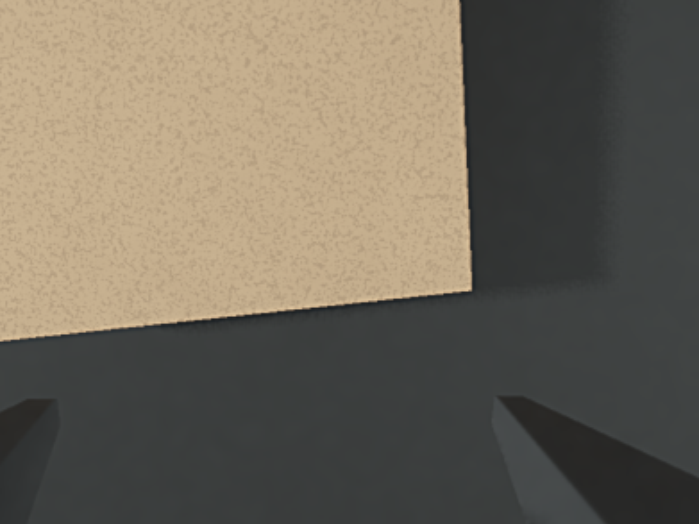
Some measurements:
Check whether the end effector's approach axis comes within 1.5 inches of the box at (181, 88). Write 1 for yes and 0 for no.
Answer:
0
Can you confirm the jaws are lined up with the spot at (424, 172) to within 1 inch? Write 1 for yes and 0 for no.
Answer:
0
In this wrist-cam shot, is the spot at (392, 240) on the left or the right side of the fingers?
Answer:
In the photo, the spot at (392, 240) is found to the right of the gripper.
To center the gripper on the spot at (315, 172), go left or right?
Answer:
For alignment with the spot at (315, 172), the direction of travel is right.
